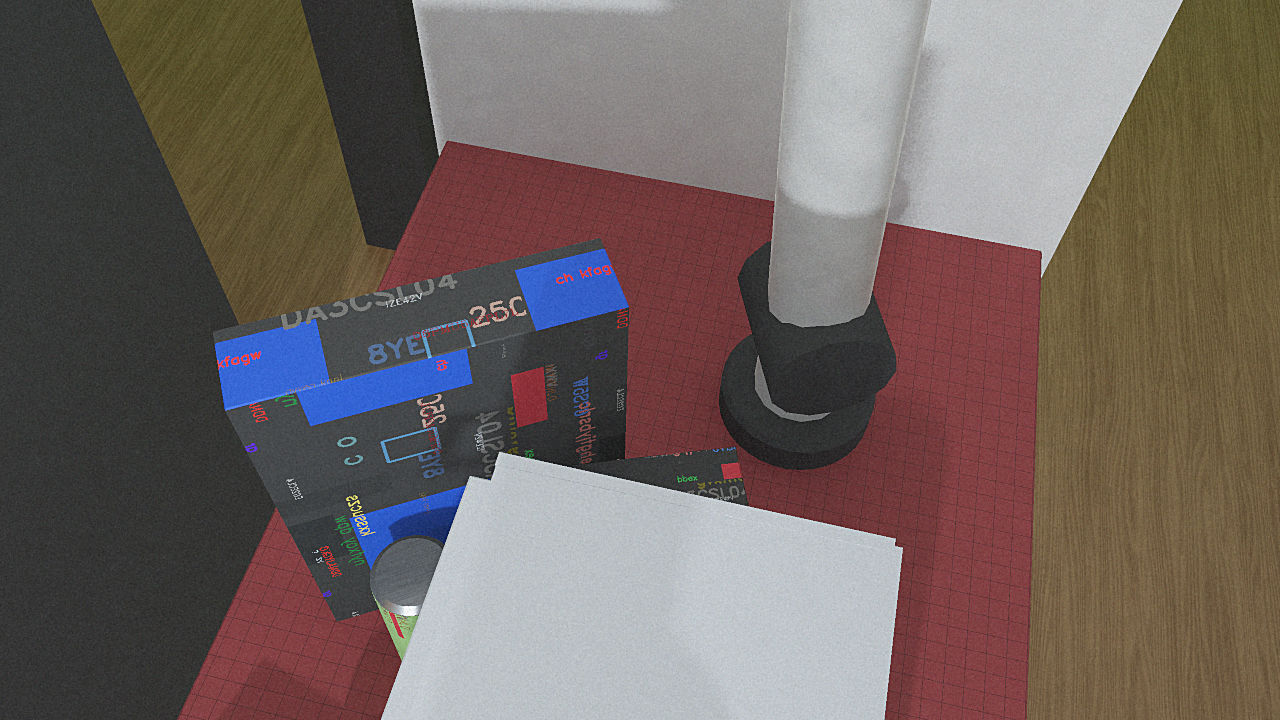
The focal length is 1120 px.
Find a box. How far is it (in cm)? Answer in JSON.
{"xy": [425, 400], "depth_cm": 61.6}
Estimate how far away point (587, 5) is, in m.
0.909
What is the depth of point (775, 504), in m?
0.863
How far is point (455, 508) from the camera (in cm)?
72.5
